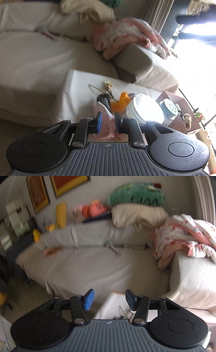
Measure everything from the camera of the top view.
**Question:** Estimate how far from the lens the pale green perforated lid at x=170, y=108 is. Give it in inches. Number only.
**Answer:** 10.3

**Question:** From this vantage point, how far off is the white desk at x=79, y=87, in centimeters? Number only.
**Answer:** 29.1

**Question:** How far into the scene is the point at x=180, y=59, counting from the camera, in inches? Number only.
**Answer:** 70.8

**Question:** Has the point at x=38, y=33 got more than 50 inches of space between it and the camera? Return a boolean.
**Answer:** False

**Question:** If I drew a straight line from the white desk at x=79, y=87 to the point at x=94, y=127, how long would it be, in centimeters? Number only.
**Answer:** 21.6

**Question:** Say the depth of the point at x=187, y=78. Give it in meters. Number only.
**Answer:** 1.935

